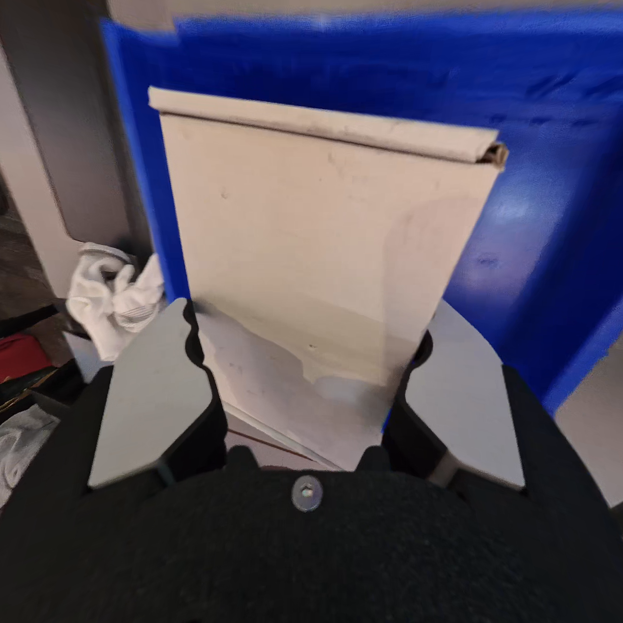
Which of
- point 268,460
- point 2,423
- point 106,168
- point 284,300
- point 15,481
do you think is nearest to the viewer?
point 284,300

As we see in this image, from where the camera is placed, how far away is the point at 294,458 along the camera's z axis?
437 mm

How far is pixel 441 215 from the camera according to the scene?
0.224ft

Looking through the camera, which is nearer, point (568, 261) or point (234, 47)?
point (234, 47)

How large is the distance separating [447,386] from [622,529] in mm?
665

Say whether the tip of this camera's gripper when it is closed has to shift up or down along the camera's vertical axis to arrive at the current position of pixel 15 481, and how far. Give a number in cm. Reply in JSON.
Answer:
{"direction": "down", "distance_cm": 37.7}

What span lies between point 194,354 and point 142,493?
4.7cm

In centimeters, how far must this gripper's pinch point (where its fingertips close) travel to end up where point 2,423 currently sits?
113.6

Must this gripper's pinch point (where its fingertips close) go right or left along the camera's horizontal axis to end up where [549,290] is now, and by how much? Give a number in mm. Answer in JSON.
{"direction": "right", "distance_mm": 189}

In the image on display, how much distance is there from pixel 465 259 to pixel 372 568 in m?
0.22

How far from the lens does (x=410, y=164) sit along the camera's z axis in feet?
0.21

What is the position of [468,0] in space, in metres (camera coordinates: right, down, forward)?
(0.089, -0.176, 0.148)

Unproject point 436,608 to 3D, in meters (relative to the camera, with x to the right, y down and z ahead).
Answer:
(0.018, 0.042, 0.037)

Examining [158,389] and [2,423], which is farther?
[2,423]

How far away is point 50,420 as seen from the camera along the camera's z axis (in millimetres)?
742

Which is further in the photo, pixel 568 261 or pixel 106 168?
pixel 106 168

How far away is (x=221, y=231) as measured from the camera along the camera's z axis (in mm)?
98

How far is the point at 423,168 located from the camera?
0.07m

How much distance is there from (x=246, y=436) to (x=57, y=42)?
0.50 metres

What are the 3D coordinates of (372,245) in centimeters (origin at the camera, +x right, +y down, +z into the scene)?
(1.8, -2.0, 7.9)

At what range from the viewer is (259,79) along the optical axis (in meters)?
0.14

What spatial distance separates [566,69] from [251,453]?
171mm

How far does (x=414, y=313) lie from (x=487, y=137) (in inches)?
1.87

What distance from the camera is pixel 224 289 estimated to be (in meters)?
0.11

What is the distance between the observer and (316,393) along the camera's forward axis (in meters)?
0.12

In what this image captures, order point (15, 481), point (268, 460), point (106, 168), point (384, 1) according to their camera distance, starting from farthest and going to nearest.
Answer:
point (15, 481) → point (268, 460) → point (106, 168) → point (384, 1)

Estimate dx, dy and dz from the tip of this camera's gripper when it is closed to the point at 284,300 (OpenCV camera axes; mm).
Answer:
(-9, 6, -42)
